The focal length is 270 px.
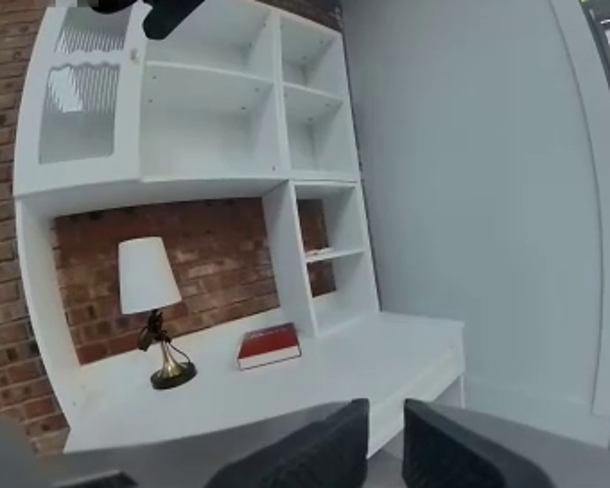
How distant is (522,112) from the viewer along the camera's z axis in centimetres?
69.0

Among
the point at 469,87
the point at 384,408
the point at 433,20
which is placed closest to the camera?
the point at 384,408

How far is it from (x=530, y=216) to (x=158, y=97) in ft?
4.21

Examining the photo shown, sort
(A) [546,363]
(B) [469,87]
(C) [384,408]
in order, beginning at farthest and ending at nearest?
(B) [469,87] → (A) [546,363] → (C) [384,408]

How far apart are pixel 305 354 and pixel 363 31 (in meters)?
1.60

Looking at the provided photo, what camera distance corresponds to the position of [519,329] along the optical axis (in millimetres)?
757

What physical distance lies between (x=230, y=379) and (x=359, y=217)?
0.69 metres

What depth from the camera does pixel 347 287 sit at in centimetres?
111.8

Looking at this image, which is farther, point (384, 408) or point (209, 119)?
point (209, 119)

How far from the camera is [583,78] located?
19.47 inches

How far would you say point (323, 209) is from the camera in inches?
46.54

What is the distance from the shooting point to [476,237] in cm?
88.8

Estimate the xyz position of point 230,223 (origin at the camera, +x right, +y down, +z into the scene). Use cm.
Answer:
(-28.6, -7.9, 107.0)

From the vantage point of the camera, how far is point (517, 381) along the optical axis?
759 mm

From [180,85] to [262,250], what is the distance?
647mm

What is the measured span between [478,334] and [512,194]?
1.915ft

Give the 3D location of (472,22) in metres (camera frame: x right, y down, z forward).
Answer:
(0.591, -0.920, 0.785)

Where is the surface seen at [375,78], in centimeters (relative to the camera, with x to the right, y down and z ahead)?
(31.2, -84.9, 123.9)

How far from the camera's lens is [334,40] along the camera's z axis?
40.10 inches

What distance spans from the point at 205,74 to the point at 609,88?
122.5 centimetres

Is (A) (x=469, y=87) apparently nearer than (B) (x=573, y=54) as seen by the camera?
No

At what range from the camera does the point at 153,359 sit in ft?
2.59

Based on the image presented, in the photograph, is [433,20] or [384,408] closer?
[384,408]
